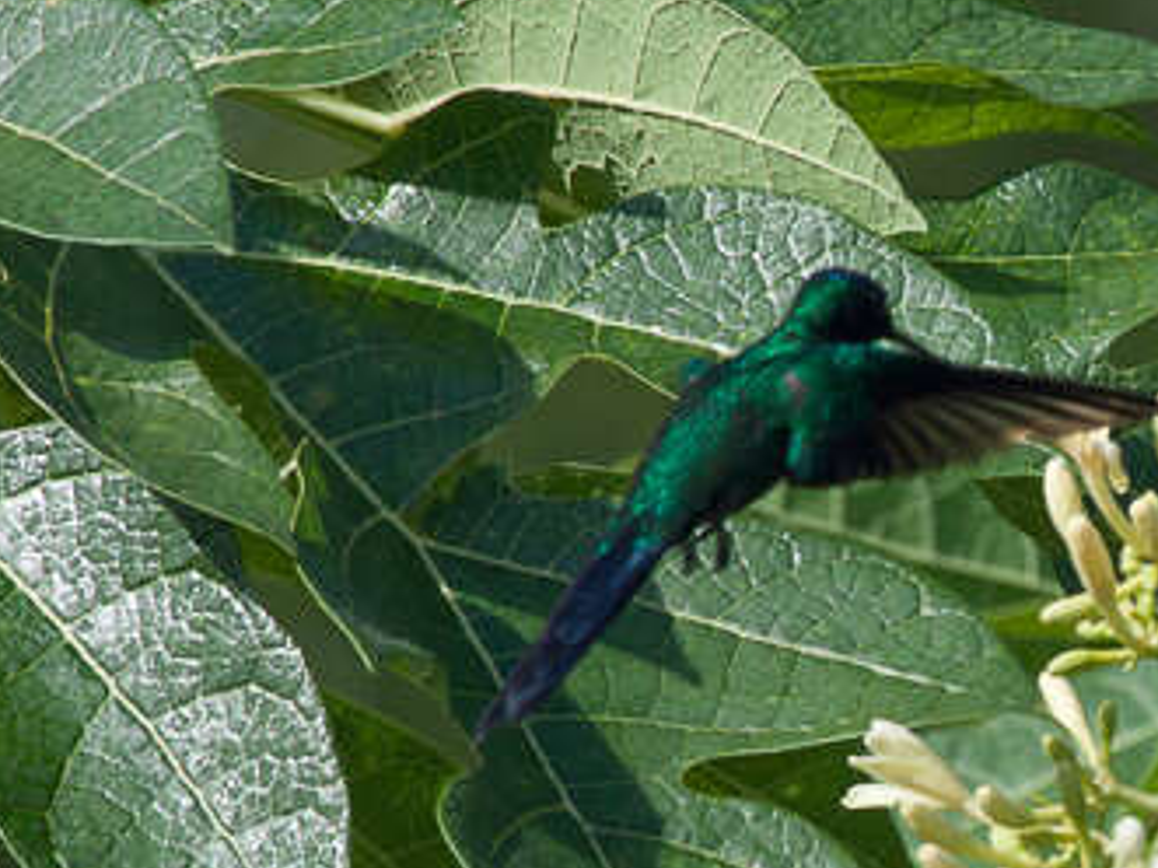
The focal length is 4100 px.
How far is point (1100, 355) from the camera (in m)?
0.65
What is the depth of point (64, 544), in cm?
59.1
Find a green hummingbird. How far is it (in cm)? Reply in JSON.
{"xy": [799, 439], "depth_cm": 60.4}
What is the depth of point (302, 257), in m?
0.65
